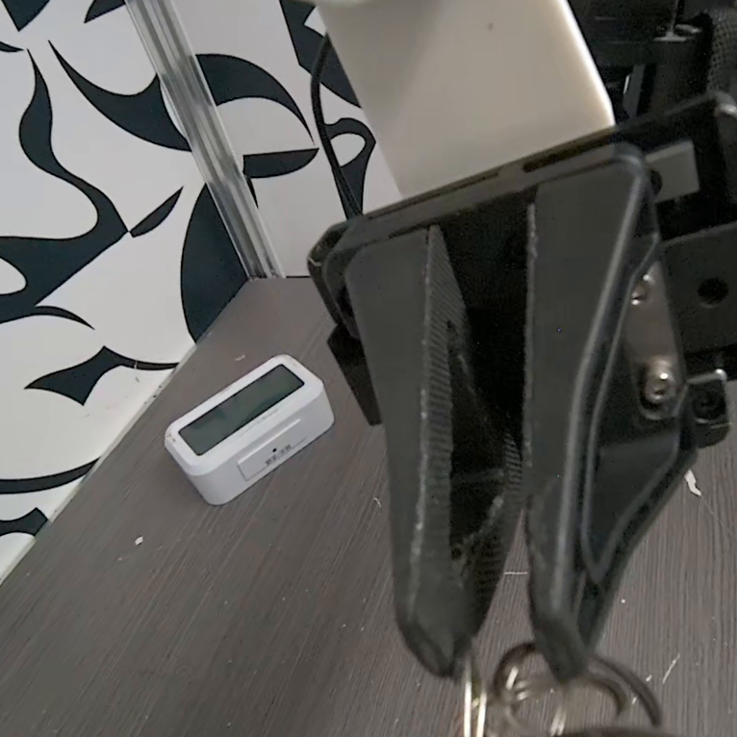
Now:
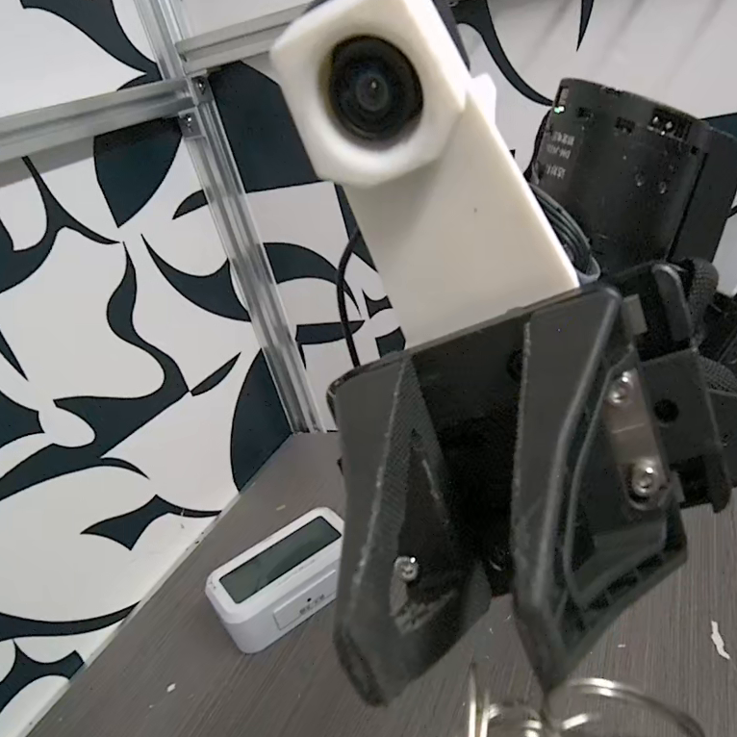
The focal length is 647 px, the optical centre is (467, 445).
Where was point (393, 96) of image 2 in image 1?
moved
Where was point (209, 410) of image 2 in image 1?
[153, 253]
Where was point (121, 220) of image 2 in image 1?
[21, 22]
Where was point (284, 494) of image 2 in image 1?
[243, 343]
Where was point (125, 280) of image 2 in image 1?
[36, 98]
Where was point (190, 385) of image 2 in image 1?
[129, 224]
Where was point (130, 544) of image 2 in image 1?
[81, 399]
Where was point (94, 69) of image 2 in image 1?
out of view
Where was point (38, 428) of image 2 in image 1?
out of view
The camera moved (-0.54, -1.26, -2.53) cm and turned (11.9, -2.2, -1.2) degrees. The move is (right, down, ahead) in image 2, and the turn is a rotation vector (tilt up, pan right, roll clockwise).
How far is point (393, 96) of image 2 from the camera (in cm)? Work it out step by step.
Same point in image 1: it moved, so can't triangulate
Estimated depth ≈ 14.2 cm
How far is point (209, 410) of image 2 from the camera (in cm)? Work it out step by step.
Same point in image 1: (153, 253)
Lens distortion: small, but non-square pixels can throw off triangulation
Estimated depth ≈ 80.4 cm
